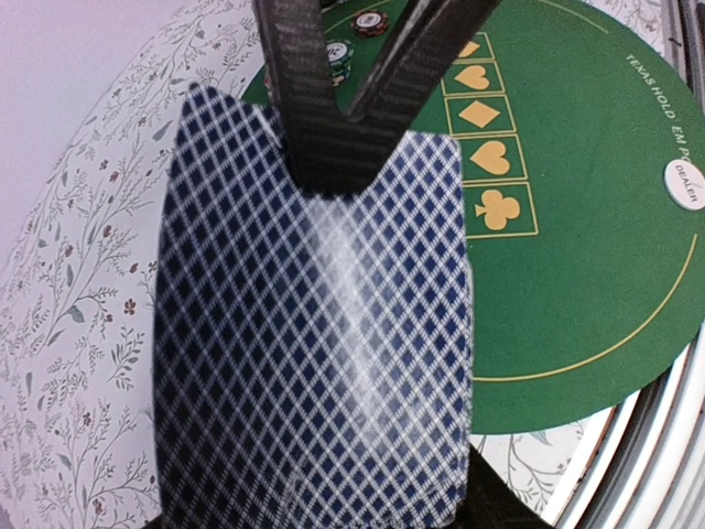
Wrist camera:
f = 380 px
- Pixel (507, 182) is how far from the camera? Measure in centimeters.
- 26.2 centimeters
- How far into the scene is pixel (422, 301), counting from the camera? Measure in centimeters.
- 7.2 centimeters
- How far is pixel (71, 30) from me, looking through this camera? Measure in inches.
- 14.4 inches
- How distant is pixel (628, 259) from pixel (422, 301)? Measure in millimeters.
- 239 millimeters
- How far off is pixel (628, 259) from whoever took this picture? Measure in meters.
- 0.220 meters
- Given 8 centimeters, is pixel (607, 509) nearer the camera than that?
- no
